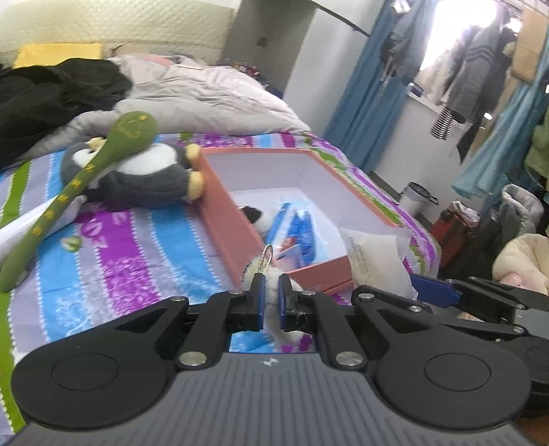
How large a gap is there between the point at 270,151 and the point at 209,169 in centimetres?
19.5

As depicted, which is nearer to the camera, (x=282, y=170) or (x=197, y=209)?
(x=197, y=209)

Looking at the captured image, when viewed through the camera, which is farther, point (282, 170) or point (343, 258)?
point (282, 170)

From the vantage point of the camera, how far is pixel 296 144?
1003 mm

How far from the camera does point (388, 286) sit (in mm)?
170

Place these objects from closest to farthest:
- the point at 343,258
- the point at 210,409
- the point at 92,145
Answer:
the point at 210,409, the point at 343,258, the point at 92,145

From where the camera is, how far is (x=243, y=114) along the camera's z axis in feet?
3.084

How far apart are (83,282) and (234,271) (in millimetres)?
253

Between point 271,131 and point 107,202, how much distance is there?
686mm

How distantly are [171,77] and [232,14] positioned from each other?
1.170m

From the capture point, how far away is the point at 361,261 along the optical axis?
17.5 centimetres

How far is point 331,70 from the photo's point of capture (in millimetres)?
2052

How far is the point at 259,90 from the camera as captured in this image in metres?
1.301

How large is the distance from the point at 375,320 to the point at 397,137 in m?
2.574

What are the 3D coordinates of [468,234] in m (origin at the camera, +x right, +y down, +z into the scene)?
(1.265, 0.079, 1.393)

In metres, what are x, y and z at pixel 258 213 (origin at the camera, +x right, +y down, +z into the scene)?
(-0.029, -0.017, 0.465)

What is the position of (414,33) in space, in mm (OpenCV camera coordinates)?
(814, -1092, 1081)

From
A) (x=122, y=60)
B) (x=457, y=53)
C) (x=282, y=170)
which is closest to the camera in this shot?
(x=282, y=170)

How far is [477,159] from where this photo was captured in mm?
989

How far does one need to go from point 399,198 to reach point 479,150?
1.320 m

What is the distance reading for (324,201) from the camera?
26.34 inches

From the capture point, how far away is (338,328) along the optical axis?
0.076 meters

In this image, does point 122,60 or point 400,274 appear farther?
point 122,60
